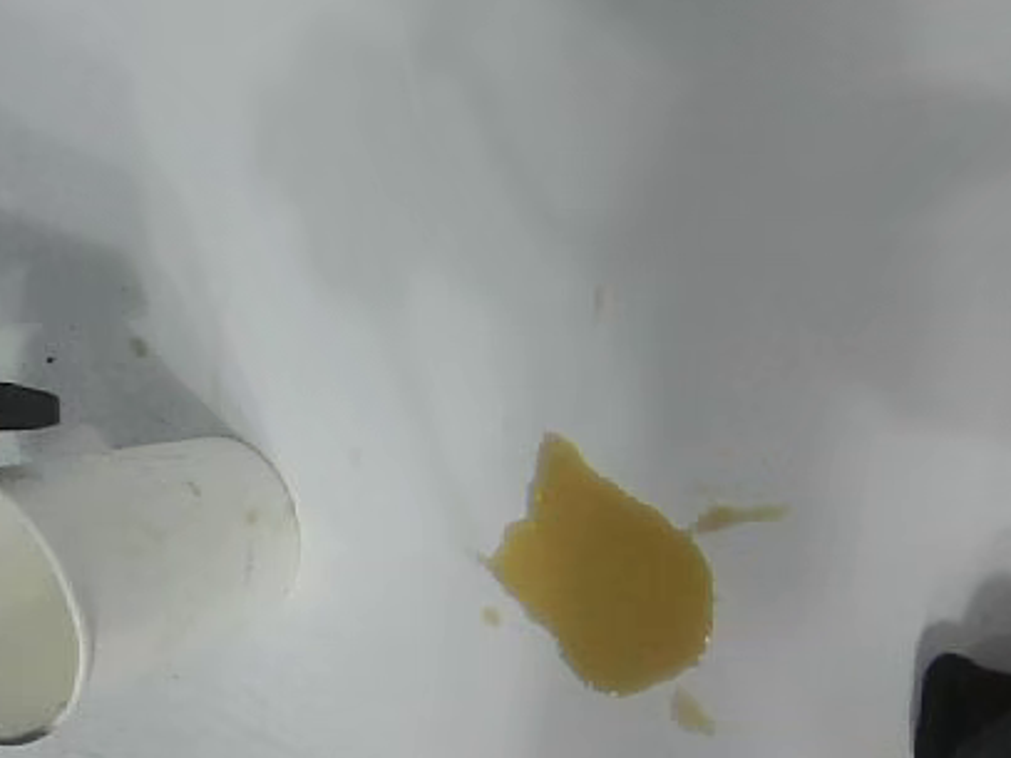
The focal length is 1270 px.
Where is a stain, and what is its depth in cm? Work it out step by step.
Pixel: (594, 562)
Opposite edges: (523, 520), (699, 654)
Size in the image = sqrt((699 - 523)^2 + (654 - 520)^2) = 221 px
True size ≈ 5.1 cm
Distance from the camera = focal length * true size / size in the image = 1270 * 5.1 / 221 = 29.3 cm
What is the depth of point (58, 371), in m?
0.36
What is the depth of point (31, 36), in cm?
34.1
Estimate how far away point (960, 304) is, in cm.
23.7
